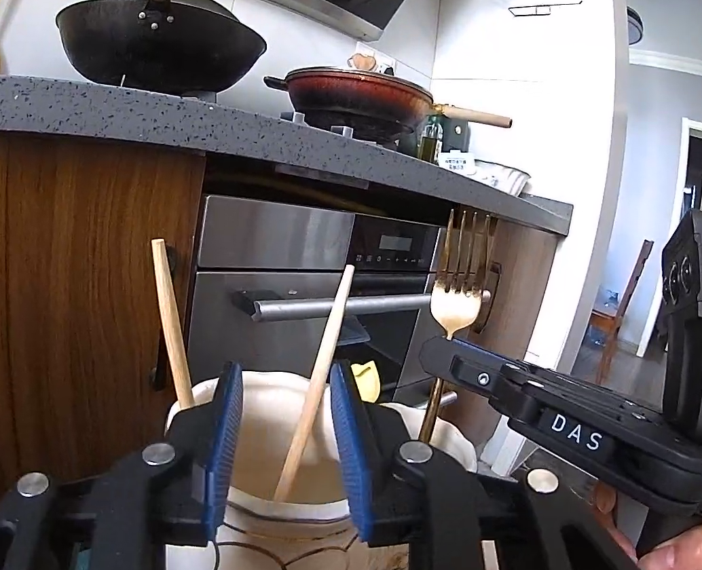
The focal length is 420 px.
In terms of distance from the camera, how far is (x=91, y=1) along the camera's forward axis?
1.249 ft

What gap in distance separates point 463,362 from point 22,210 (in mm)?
337

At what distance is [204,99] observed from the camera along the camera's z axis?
576 millimetres

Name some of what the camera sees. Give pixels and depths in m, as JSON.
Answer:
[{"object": "chopstick", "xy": [313, 393], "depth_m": 0.165}]

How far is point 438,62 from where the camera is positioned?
4.371 ft

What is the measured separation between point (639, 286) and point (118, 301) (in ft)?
12.677

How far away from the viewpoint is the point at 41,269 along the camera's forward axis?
28.3 centimetres

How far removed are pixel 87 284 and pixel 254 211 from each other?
0.598 ft

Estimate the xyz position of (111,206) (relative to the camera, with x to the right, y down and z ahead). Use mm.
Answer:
(-204, -68, 314)

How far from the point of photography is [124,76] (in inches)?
18.27

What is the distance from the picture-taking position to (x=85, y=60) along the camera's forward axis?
0.457m

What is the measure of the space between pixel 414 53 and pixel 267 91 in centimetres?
61.0

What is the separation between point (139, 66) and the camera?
1.544ft

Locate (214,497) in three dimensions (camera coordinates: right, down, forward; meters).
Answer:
(-0.026, 0.043, 0.072)

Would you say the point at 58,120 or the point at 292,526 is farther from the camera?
the point at 58,120

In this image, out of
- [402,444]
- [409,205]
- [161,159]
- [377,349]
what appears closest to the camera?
[402,444]

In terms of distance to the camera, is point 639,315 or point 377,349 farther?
point 639,315

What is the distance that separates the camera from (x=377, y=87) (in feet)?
2.373
